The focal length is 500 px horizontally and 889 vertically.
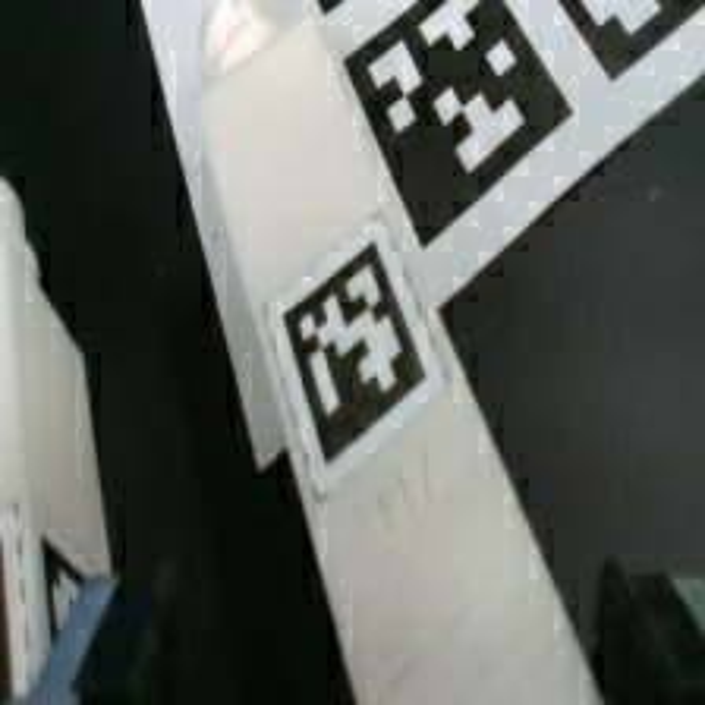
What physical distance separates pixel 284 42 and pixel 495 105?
0.062 m

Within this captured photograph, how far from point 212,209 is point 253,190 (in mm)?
44

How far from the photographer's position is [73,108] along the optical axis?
16.2cm

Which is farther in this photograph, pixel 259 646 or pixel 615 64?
pixel 615 64

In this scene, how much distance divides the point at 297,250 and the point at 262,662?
0.049 metres

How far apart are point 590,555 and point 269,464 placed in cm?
7.1

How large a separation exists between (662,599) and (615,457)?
3.9cm

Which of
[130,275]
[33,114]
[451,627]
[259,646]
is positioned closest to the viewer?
[451,627]

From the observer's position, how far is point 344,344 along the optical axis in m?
0.091

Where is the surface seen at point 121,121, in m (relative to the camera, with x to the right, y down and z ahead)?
(-0.075, -0.040, 0.158)

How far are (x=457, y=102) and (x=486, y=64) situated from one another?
0.012 m

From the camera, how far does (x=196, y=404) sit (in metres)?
0.124

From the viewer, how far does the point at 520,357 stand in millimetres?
119

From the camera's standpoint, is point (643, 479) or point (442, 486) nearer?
point (442, 486)

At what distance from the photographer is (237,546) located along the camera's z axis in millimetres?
112

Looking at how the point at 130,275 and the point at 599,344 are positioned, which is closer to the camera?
the point at 599,344

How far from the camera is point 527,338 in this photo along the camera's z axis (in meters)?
0.120

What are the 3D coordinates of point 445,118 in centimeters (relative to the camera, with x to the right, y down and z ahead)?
(2.5, -3.7, 14.3)

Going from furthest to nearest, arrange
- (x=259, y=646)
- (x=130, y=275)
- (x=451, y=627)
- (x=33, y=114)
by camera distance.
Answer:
(x=33, y=114), (x=130, y=275), (x=259, y=646), (x=451, y=627)

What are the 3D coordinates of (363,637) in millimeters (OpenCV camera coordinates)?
(1, 25, 75)

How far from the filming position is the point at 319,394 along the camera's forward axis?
88mm

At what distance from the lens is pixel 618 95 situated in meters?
0.138

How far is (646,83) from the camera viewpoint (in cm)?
13.9
